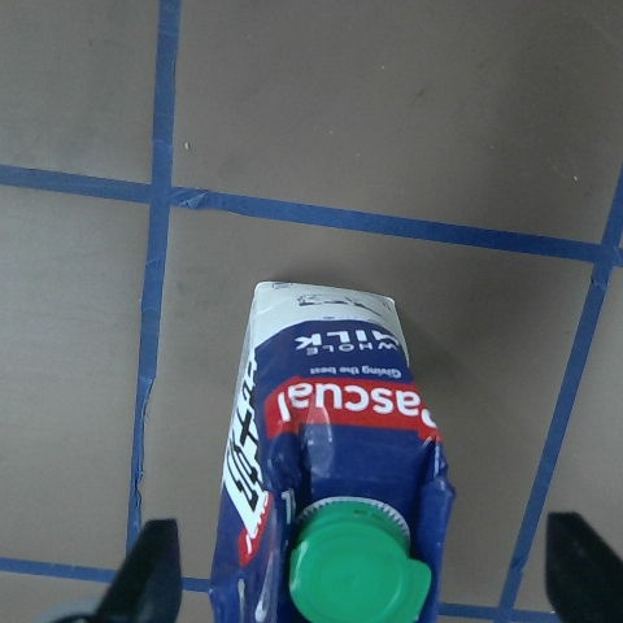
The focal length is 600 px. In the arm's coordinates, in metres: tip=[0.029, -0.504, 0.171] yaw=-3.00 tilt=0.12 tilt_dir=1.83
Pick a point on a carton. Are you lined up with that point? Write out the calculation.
Carton: at (330, 441)
Where the gripper would land: (358, 528)
Offset right in the picture ≈ -0.007 m
Offset up in the picture ≈ 0.022 m
Picture right, in the arm's axes = (cos(yaw), sin(yaw)) = (cos(-3.00), sin(-3.00)) = (-0.990, -0.141)
Picture up, in the arm's axes = (-sin(yaw), cos(yaw)) = (0.141, -0.990)
Move = offset right × picture right + offset up × picture up = -0.007 × (-0.990, -0.141) + 0.022 × (0.141, -0.990) = (0.010, -0.021) m
Goal = tip + move = (0.029, -0.504) + (0.010, -0.021) = (0.039, -0.525) m
Length of the move = √(0.010² + (-0.021)²) = 0.023 m
Lined up (within 0.02 m)? 0.023 ≥ 0.02, so no
